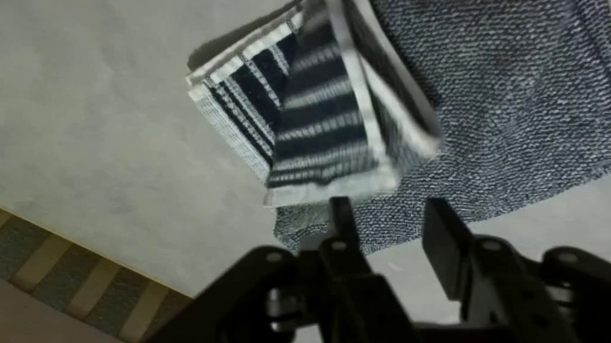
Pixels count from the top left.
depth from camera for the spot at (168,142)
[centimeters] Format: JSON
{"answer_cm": 36.1}
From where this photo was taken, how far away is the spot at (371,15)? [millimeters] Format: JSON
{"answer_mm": 248}
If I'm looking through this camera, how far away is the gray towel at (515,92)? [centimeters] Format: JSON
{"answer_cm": 25.9}
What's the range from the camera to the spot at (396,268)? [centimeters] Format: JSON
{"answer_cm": 40.6}
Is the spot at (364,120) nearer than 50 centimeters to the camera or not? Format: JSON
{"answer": true}
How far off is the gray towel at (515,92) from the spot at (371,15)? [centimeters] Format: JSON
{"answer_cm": 9.6}
